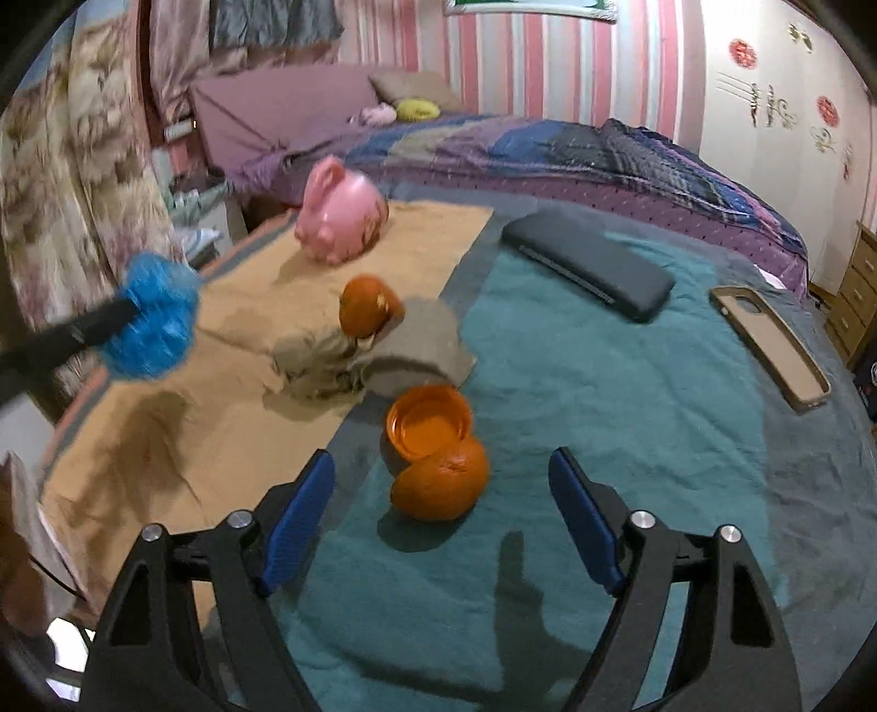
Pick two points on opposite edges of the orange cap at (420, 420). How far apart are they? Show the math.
Real span ≈ 4.1 cm
Edges: (386, 436), (466, 400)
Span in the image = √((466 − 386)² + (436 − 400)²) = 88 px
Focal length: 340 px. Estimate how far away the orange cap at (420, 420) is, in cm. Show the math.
Depth = focal length × real span / span in the image = 340 × 4.1 / 88 = 15.8 cm
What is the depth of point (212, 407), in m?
0.171
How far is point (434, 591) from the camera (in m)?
0.107
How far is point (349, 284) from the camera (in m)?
0.176
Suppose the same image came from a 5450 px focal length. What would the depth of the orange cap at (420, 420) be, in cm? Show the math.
Depth = focal length × real span / span in the image = 5450 × 4.1 / 88 = 253.9 cm
